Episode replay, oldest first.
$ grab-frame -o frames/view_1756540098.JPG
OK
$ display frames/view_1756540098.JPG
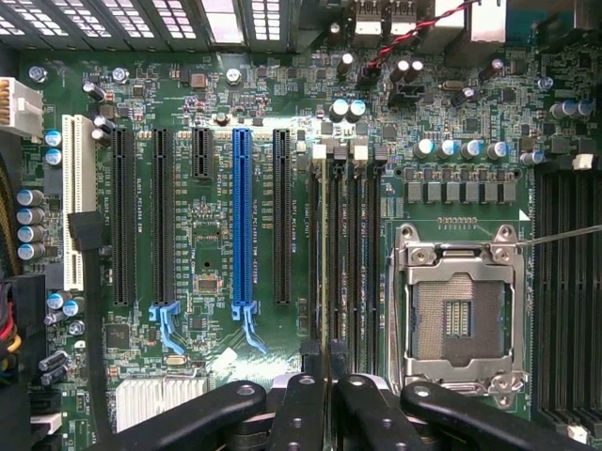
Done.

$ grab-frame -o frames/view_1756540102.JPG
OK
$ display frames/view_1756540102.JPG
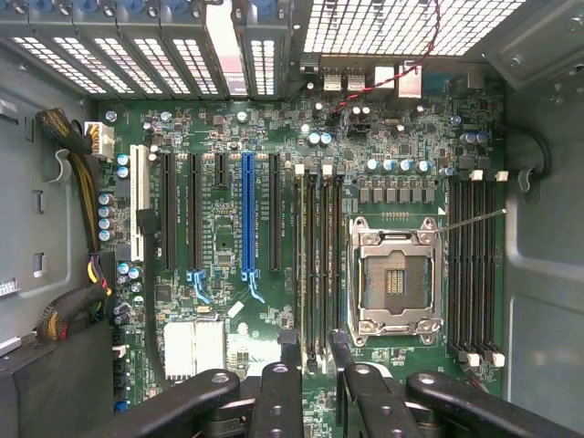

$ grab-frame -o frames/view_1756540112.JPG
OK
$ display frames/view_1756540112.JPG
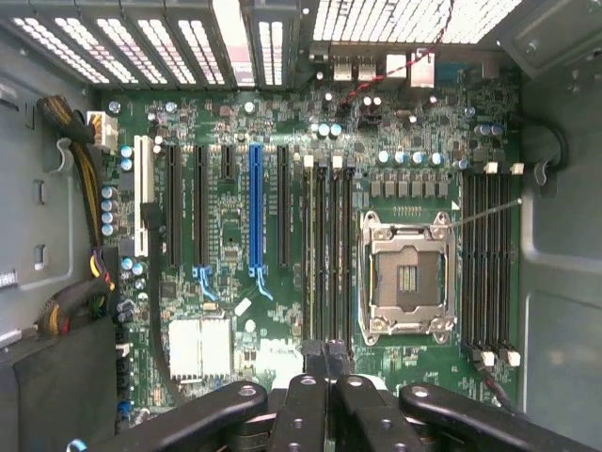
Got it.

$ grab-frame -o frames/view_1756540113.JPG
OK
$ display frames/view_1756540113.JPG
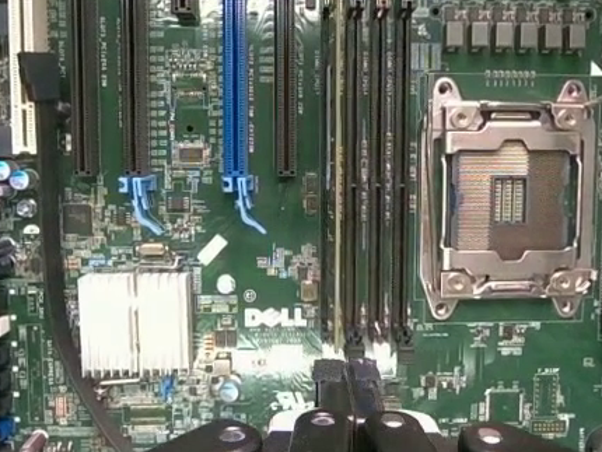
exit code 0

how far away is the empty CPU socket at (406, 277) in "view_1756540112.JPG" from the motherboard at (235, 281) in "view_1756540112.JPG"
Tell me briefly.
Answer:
Close to 5.2 inches.
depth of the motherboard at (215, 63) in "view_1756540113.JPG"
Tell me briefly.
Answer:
Roughly 8.9 inches.
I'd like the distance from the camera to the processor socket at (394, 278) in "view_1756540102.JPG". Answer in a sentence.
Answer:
The camera is 11.2 inches from the processor socket at (394, 278) in "view_1756540102.JPG".
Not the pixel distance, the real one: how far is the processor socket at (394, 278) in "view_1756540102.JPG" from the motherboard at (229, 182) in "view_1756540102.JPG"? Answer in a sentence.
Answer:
I get 5.9 inches.
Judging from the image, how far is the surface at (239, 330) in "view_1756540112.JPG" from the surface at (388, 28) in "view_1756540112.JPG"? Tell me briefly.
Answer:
Somewhere around 9.2 inches.
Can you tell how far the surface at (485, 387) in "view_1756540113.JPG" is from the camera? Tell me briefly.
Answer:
Estimated at 9.7 inches.
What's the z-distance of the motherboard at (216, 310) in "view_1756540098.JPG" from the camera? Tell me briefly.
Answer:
Maybe 7.8 inches.
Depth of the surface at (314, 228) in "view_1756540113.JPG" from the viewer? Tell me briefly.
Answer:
9.3 inches.
